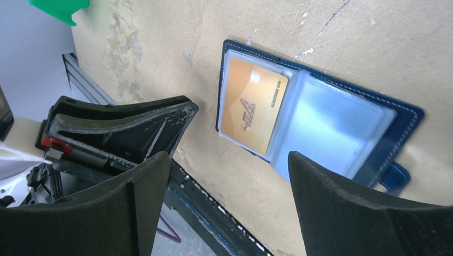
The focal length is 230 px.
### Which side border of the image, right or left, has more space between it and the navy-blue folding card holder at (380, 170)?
left

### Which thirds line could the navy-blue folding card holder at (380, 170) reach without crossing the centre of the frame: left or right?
right

